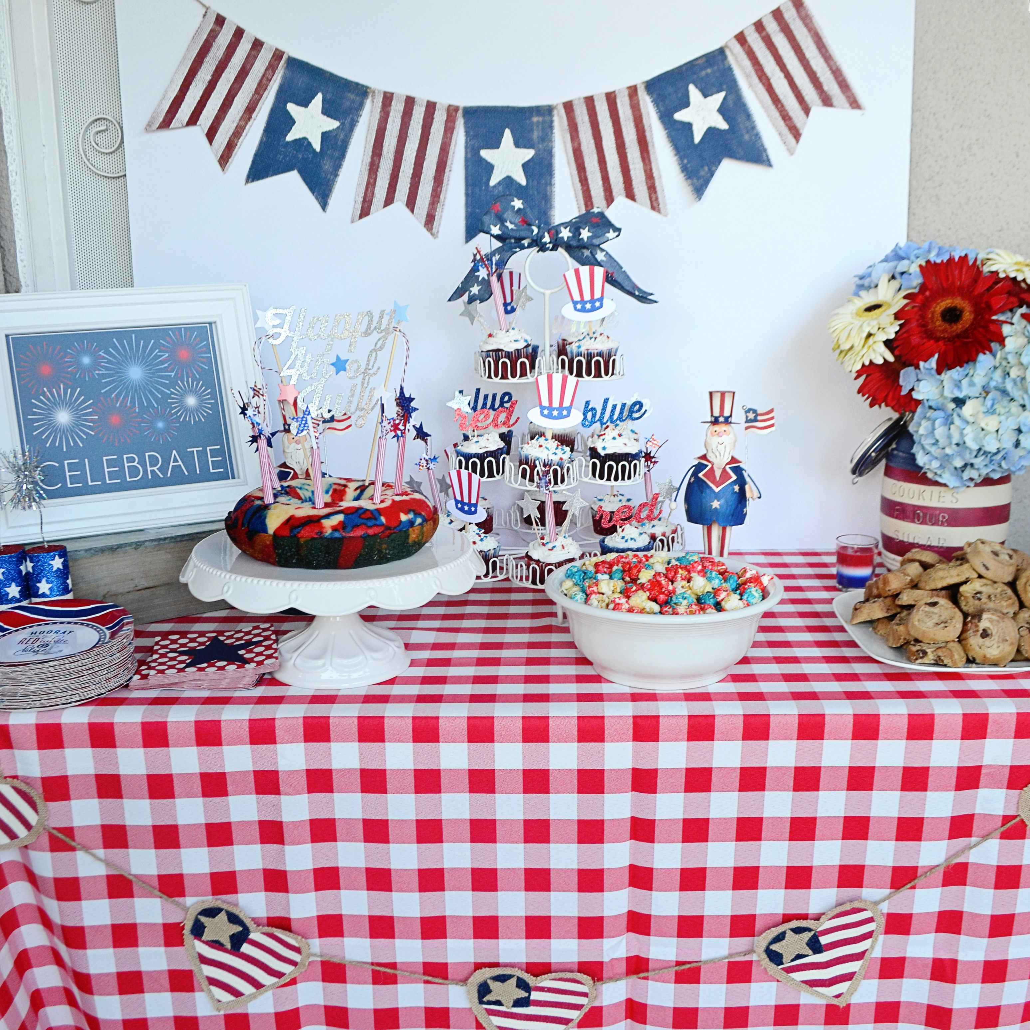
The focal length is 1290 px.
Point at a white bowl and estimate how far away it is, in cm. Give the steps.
Location: (662, 640)
Edge pixels: (574, 638), (751, 640)
Size in pixels = √((751 − 574)² + (640 − 638)²) = 177 px
Actual size ≈ 19.0 cm
Depth = focal length × actual size / size in pixels = 1290 × 19.0 / 177 = 138.5 cm
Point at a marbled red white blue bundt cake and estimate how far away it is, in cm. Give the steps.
Location: (331, 524)
Edge pixels: (226, 528), (438, 522)
Size in pixels = √((438 − 226)² + (528 − 522)²) = 212 px
Actual size ≈ 23.5 cm
Depth = focal length × actual size / size in pixels = 1290 × 23.5 / 212 = 143.0 cm
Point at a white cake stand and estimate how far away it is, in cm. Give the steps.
Location: (334, 605)
Edge pixels: (179, 580), (463, 592)
Size in pixels = √((463 − 179)² + (592 − 580)²) = 284 px
Actual size ≈ 31.4 cm
Depth = focal length × actual size / size in pixels = 1290 × 31.4 / 284 = 142.6 cm
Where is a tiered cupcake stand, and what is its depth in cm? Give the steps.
Location: (565, 474)
Edge pixels: (534, 251), (543, 585)
Size in pixels = √((543 − 534)² + (585 − 251)²) = 334 px
Actual size ≈ 43.1 cm
Depth = focal length × actual size / size in pixels = 1290 × 43.1 / 334 = 166.5 cm
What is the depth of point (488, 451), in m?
1.669
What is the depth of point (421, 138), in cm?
179.8
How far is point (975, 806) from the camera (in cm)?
136.7
